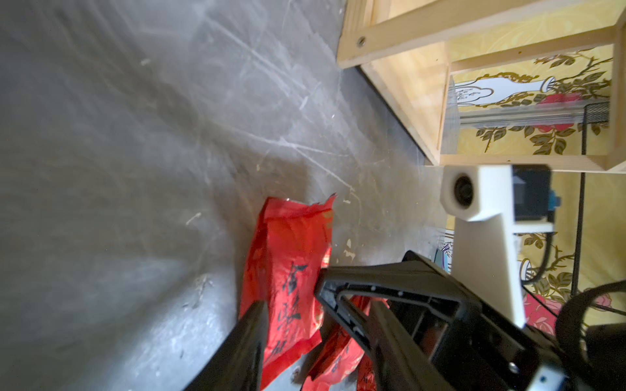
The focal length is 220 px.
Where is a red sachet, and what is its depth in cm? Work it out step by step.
Location: (292, 240)
Opposite edges: (242, 286), (313, 294)
Span in the image = √((313 − 242)² + (294 − 286)²) = 71 px
Physical span ≈ 4.1 cm
Depth = focal length × physical span / span in the image = 220 × 4.1 / 71 = 12.7 cm
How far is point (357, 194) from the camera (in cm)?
21.0
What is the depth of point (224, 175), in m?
0.105
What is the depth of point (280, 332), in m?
0.114
